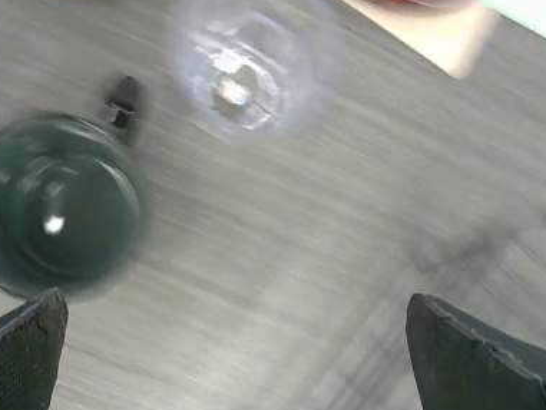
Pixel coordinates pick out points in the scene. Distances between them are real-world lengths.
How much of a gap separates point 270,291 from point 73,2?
22.1cm

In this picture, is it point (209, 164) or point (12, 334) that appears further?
point (209, 164)

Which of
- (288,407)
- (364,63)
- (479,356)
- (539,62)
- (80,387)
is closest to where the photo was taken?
(479,356)

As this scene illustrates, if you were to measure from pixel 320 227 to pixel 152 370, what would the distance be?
0.466 ft

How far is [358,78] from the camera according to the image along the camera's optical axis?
386 mm

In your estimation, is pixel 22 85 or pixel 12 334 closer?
pixel 12 334

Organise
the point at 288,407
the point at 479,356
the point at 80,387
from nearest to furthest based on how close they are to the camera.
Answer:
the point at 479,356 < the point at 80,387 < the point at 288,407

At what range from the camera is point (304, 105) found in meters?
0.378

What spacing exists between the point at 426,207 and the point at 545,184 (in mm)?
93

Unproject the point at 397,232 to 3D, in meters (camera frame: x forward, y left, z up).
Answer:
(0.384, -0.084, -0.019)

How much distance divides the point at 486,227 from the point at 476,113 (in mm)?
79

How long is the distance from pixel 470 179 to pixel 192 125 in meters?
0.195

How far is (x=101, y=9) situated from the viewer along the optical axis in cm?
35.7

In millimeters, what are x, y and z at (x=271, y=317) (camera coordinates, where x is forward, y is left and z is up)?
(364, 1, -73)

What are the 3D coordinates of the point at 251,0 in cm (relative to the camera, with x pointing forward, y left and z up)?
(37.6, 1.4, 13.3)

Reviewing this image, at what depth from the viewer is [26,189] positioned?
1.043ft

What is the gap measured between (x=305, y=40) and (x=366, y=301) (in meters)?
0.178

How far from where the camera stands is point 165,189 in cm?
35.7

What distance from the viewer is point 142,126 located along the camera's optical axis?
35.7 cm

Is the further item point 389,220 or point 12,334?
point 389,220

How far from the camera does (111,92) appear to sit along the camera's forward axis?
35.4cm

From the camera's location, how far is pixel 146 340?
1.142 feet

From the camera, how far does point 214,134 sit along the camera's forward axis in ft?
1.198
